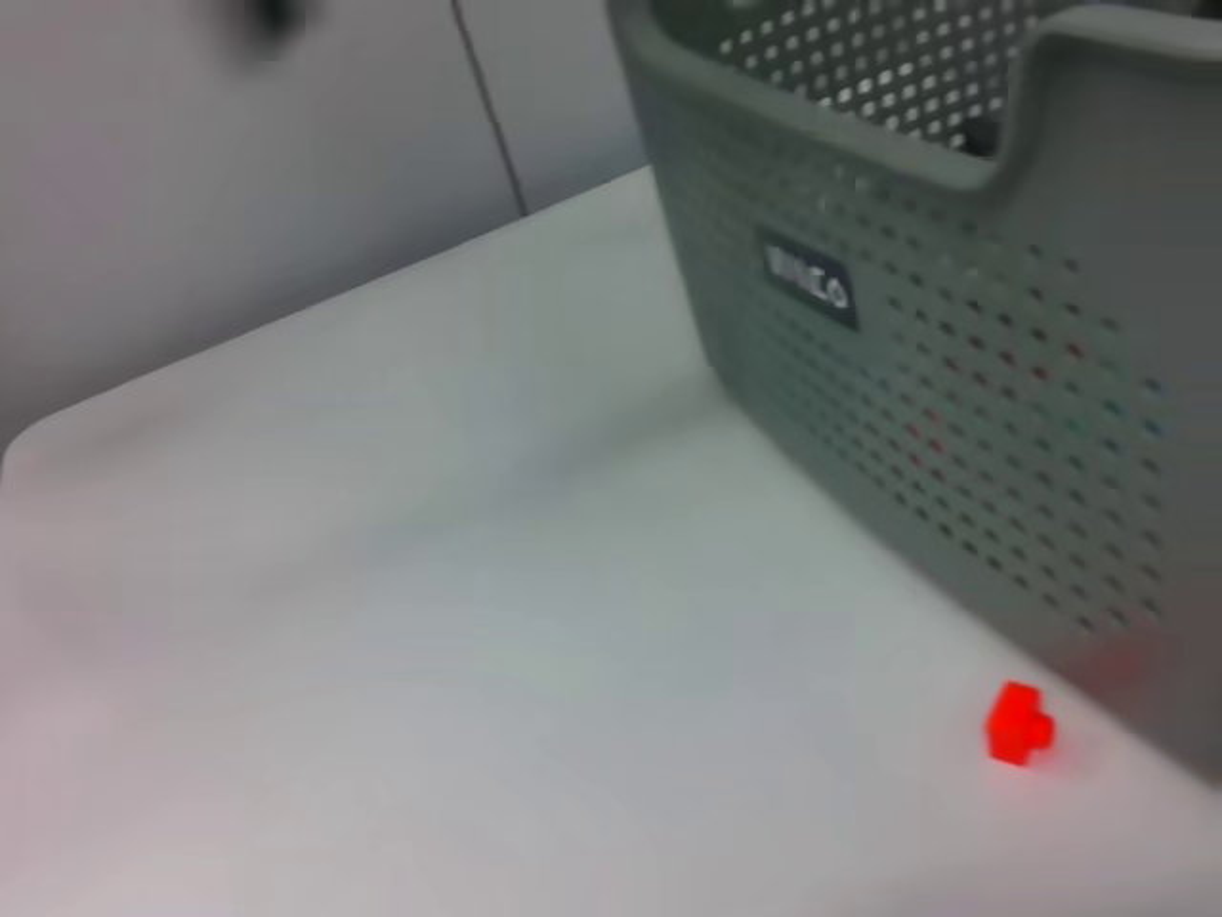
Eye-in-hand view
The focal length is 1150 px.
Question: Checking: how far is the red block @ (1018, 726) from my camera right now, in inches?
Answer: 11.9 in

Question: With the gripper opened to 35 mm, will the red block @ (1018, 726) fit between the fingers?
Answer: yes

